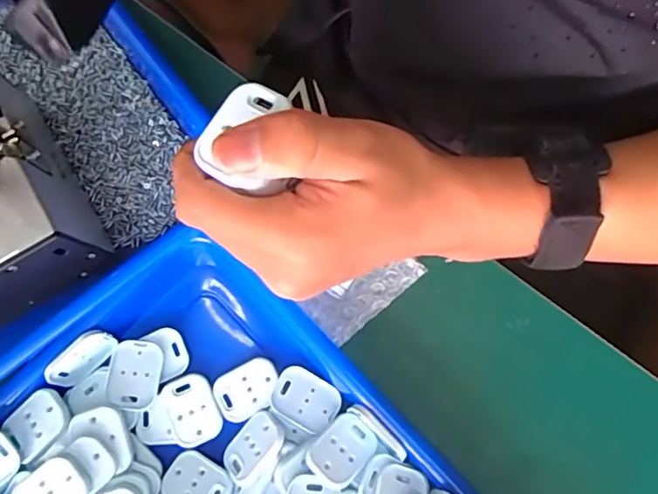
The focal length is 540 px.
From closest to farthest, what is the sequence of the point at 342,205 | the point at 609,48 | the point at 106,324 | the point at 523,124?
the point at 342,205
the point at 609,48
the point at 523,124
the point at 106,324

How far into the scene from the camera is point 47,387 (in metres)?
0.315

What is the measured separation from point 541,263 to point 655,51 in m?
0.101

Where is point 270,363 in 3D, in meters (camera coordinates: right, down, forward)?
(-0.036, 0.071, 0.330)

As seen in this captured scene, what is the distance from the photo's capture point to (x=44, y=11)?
22.7cm

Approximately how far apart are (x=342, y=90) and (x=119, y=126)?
0.158m

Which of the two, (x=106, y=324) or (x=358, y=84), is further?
(x=358, y=84)

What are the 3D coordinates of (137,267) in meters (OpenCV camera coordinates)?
(-0.112, 0.012, 0.319)

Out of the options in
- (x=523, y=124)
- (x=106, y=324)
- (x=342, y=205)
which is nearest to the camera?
(x=342, y=205)

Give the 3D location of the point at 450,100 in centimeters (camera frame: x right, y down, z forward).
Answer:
(7.2, -8.6, 31.9)

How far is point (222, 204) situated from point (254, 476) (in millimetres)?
171

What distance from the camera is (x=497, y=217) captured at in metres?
0.239

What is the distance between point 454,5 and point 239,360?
236 millimetres

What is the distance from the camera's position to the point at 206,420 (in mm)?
321

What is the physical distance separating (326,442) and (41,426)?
0.161 m

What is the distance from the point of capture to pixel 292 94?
0.453 metres

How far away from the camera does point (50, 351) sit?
0.311 meters

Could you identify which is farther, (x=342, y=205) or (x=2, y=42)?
(x=2, y=42)

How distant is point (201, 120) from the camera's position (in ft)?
1.168

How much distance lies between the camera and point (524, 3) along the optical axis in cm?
26.7

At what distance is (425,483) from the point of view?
0.302 meters

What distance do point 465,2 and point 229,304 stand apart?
217mm

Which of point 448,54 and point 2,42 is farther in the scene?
point 2,42
